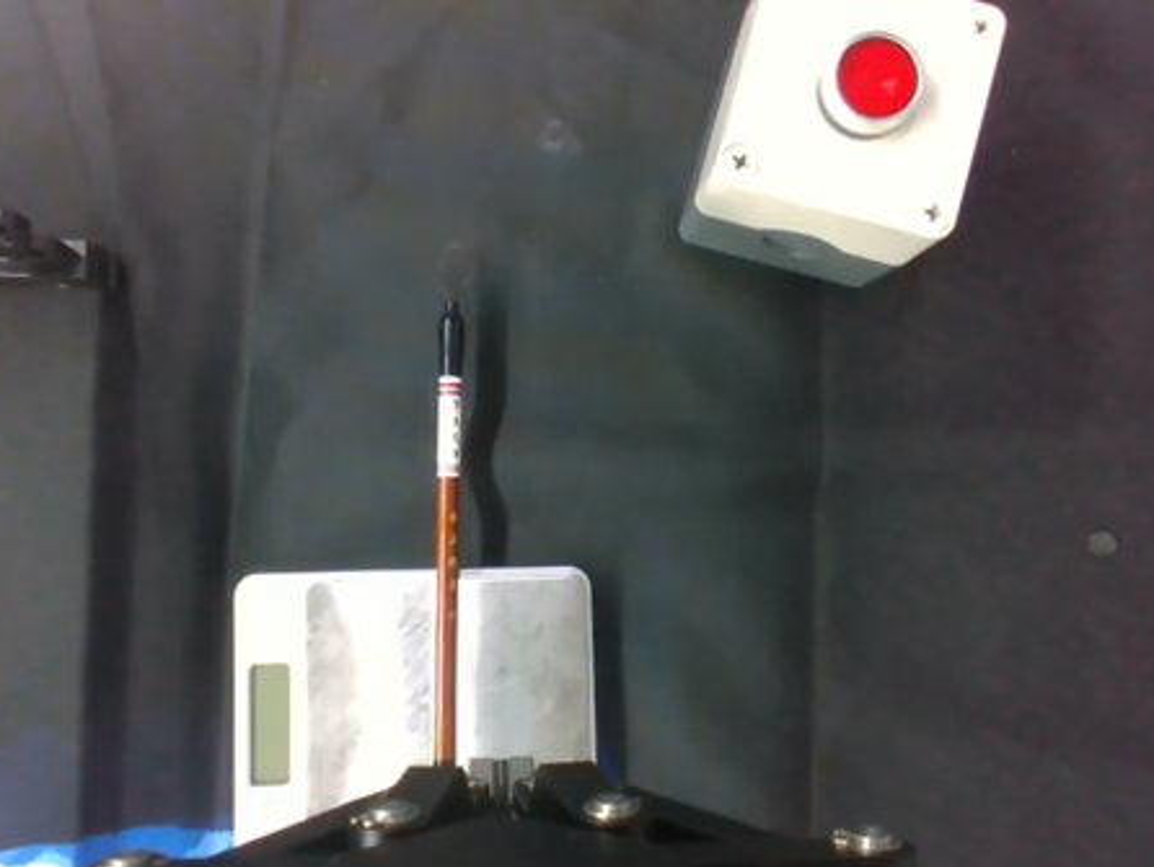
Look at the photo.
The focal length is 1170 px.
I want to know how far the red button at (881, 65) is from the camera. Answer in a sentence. The depth of the red button at (881, 65) is 34.3 centimeters.
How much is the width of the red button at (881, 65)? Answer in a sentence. Width-wise, the red button at (881, 65) comes in at 2.4 centimeters.
